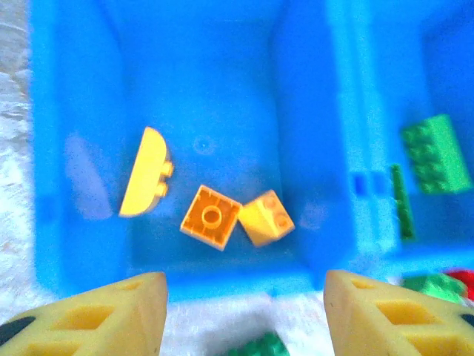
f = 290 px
**Question:** Is it wrong to say that the orange brick at [209, 220] sits right of the stray green brick at [435, 155] from the camera's point of view?
**Answer:** yes

**Question:** Once the image is turned upside down by a half-turn rotation, is the stray green brick at [435, 155] on the left or right of the orange brick at [209, 220]?
**Answer:** left

**Question:** To drag a selection box from the center of the orange brick at [209, 220] to the center of the stray green brick at [435, 155] in top-origin pixel coordinates, would the y displacement be positive or negative?
**Answer:** negative

